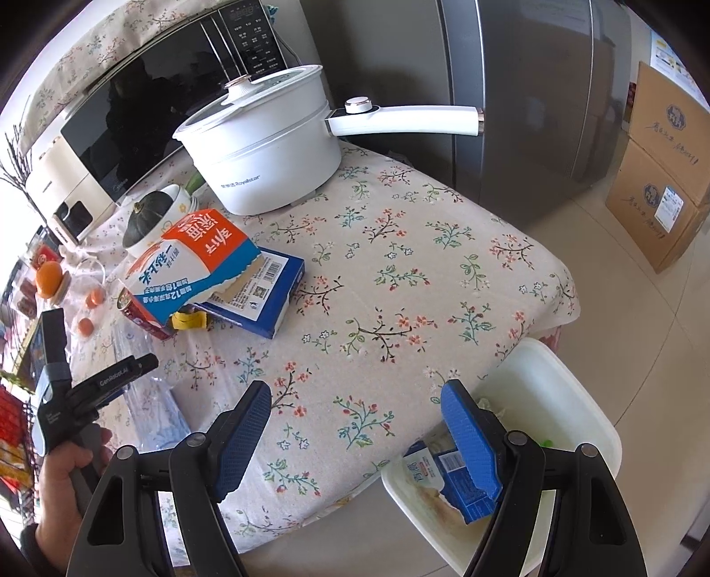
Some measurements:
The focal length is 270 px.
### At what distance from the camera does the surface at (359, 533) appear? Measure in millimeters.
394 millimeters

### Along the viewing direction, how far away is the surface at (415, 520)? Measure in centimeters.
19.8 centimeters

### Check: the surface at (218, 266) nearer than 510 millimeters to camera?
yes

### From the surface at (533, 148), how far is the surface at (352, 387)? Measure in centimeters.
52.7 centimeters

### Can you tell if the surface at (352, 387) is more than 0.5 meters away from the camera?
no

